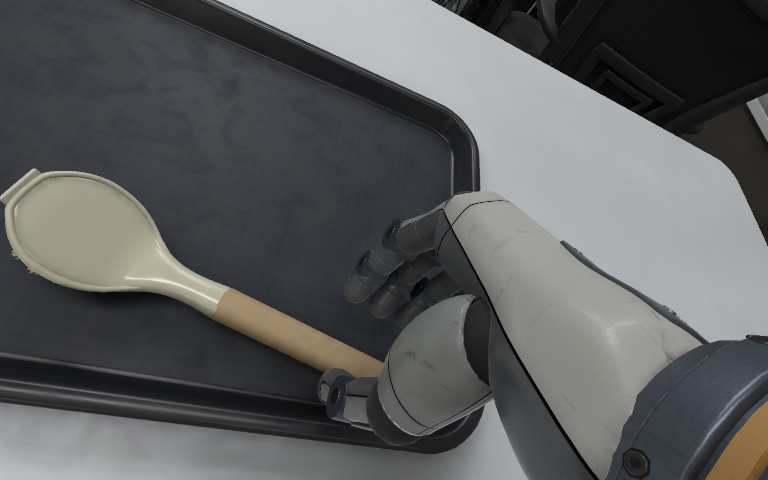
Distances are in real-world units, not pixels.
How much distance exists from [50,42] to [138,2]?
76 mm

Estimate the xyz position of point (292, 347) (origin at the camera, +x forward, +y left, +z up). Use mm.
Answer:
(215, 52, -61)

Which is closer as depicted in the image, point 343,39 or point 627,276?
point 343,39

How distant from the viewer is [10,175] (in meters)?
0.212

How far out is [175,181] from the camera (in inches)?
9.85

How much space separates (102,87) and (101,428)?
0.702ft

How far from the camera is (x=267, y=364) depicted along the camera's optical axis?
0.227 metres

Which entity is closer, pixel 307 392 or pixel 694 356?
pixel 694 356

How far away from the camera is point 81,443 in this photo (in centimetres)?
18.1

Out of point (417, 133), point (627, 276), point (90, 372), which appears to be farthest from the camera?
point (627, 276)

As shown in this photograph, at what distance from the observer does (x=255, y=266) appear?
249 mm

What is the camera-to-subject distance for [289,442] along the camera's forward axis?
21.7 cm

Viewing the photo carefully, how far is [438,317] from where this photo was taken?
10.2 cm

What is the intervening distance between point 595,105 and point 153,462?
65.4cm

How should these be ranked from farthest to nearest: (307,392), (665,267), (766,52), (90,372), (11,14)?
(766,52) → (665,267) → (11,14) → (307,392) → (90,372)

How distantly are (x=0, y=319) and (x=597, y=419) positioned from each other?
25.4 centimetres

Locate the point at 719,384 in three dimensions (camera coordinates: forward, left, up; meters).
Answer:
(0.055, -0.049, -0.021)

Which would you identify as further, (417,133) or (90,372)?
(417,133)

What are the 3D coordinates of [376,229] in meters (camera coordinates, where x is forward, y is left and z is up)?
(0.301, 0.006, 0.008)

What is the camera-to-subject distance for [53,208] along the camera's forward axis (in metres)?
0.173

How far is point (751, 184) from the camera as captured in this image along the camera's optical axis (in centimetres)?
136.8

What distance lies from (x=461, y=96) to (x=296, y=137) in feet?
0.717

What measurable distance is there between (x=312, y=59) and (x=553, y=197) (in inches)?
11.44
